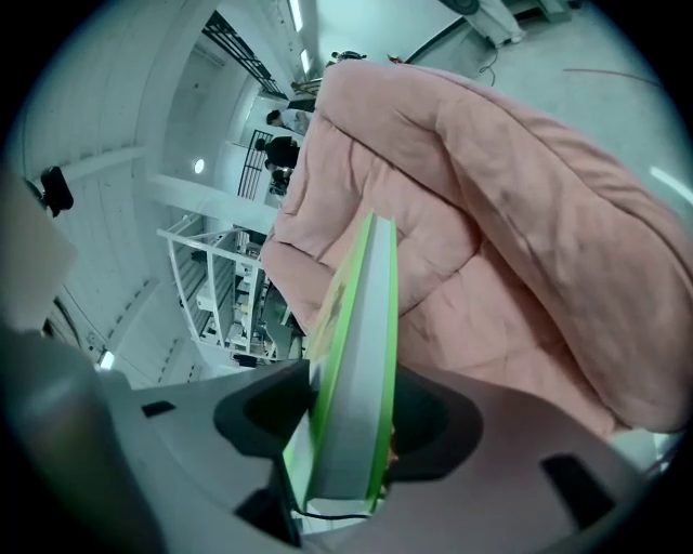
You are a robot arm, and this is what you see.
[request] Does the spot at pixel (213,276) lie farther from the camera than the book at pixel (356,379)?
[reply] yes
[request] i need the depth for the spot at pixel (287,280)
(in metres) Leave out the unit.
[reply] 0.489
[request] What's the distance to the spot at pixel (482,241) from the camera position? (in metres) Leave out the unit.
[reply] 0.262
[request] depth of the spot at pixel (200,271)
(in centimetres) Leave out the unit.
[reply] 162.3
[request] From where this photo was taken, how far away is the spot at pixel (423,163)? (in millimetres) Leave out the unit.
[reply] 231
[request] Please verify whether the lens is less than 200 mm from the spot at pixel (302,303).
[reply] no
